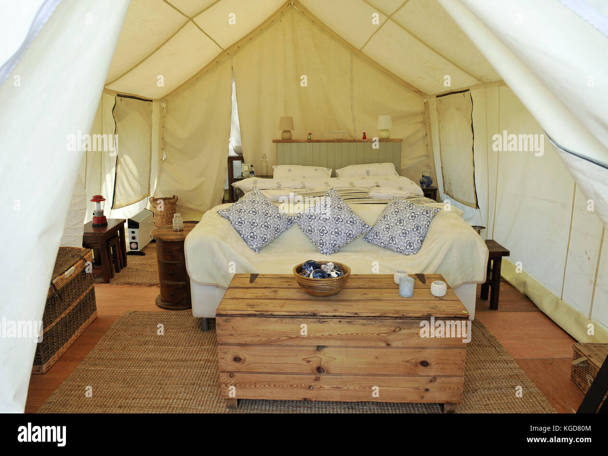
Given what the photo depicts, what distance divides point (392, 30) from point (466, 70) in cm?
74

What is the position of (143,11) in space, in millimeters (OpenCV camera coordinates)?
(-1128, -1521, 2980)

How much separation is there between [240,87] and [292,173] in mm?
1545

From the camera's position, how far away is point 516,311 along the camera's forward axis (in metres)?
3.08

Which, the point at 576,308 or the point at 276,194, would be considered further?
the point at 276,194

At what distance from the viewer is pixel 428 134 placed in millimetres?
5186

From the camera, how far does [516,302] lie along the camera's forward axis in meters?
3.23

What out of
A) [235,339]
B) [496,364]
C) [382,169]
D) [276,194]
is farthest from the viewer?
[382,169]

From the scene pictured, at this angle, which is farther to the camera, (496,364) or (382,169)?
(382,169)

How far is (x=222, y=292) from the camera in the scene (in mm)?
2702

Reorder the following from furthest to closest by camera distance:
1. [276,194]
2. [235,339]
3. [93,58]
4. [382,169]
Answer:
[382,169]
[276,194]
[235,339]
[93,58]

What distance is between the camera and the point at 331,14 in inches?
175

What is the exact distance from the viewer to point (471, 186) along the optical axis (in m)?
4.20

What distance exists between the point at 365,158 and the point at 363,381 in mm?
3375

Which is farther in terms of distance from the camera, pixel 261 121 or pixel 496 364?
pixel 261 121

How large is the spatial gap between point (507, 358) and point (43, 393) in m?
2.52

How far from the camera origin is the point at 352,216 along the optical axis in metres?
3.13

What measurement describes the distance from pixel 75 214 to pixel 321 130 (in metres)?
3.09

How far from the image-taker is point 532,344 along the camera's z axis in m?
2.62

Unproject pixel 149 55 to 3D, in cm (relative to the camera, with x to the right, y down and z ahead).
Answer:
(-138, -155, 379)

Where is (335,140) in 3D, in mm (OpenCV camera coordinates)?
(366, -1027, 4957)

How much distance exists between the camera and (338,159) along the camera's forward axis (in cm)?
498

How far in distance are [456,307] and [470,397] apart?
508 millimetres
